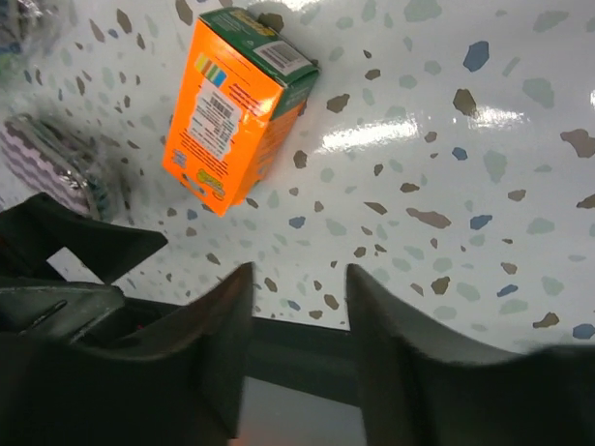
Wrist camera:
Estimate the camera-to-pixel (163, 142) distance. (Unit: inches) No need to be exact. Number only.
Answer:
15
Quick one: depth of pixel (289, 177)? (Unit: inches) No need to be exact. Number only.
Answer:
12
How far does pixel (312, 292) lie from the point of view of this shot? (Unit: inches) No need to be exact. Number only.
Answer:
15
